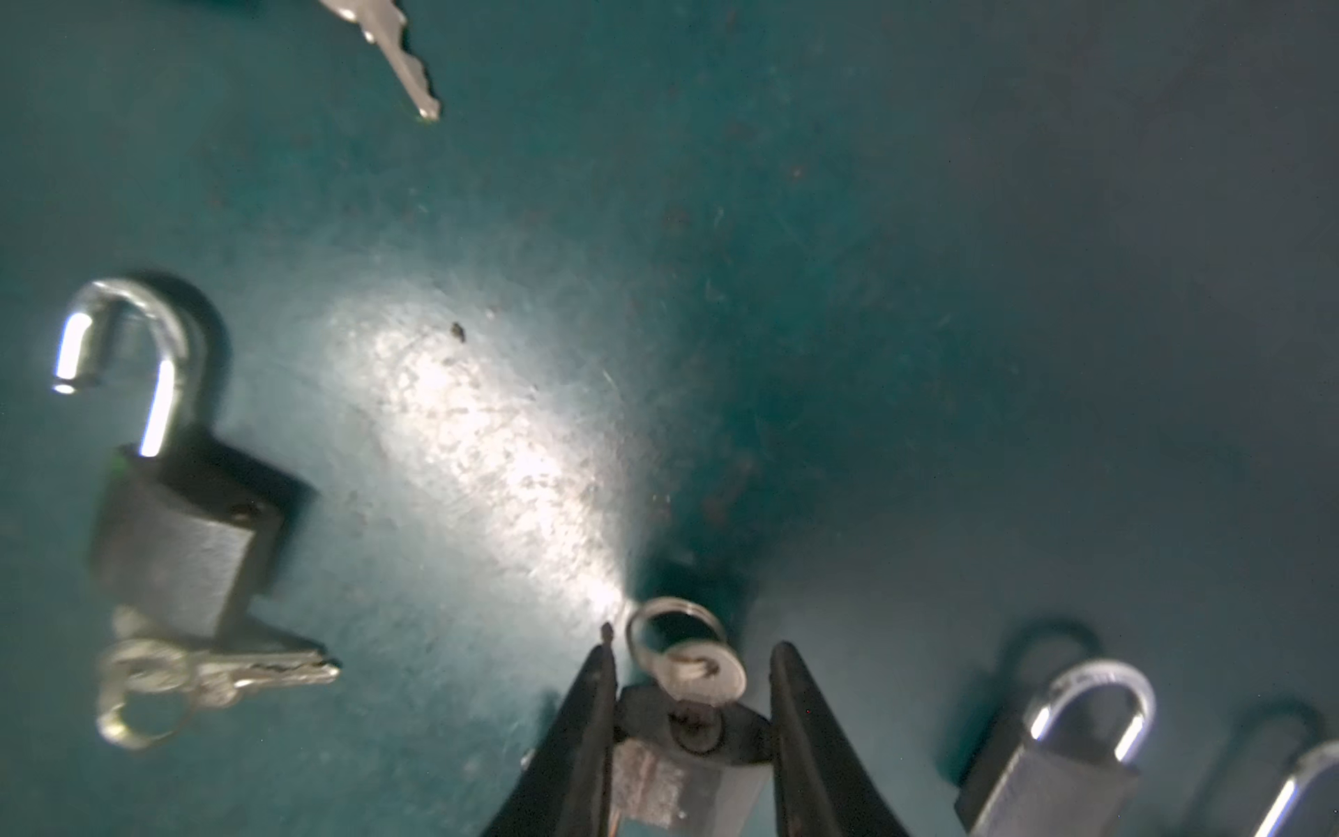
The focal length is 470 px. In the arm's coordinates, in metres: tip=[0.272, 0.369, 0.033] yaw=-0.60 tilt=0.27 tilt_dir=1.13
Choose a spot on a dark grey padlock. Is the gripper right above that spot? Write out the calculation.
Dark grey padlock: at (188, 530)
Going straight down, the gripper lands at: (689, 672)
Gap right in the picture ≈ -0.099 m
Gap up in the picture ≈ 0.027 m
Picture right, in the arm's axes = (cos(yaw), sin(yaw)) = (cos(-0.60), sin(-0.60)) = (0.825, -0.565)
Picture up, in the arm's axes = (-sin(yaw), cos(yaw)) = (0.565, 0.825)
Move = gap right * picture right + gap up * picture up = -0.099 * (0.825, -0.565) + 0.027 * (0.565, 0.825) = (-0.066, 0.078) m
Goal = tip + move = (0.272, 0.369) + (-0.066, 0.078) = (0.206, 0.447) m
Distance to move = sqrt((-0.066)^2 + 0.078^2) = 0.102 m
Lined up (within 0.02 m)? 0.102 >= 0.02, so no
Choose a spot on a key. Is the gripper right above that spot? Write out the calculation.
Key: at (388, 27)
Going straight down, the gripper lands at: (689, 672)
Gap right in the picture ≈ -0.054 m
Gap up in the picture ≈ 0.112 m
Picture right, in the arm's axes = (cos(yaw), sin(yaw)) = (cos(-0.60), sin(-0.60)) = (0.825, -0.565)
Picture up, in the arm's axes = (-sin(yaw), cos(yaw)) = (0.565, 0.825)
Move = gap right * picture right + gap up * picture up = -0.054 * (0.825, -0.565) + 0.112 * (0.565, 0.825) = (0.019, 0.123) m
Goal = tip + move = (0.272, 0.369) + (0.019, 0.123) = (0.291, 0.492) m
Distance to move = sqrt(0.019^2 + 0.123^2) = 0.124 m
Lined up (within 0.02 m)? 0.124 >= 0.02, so no
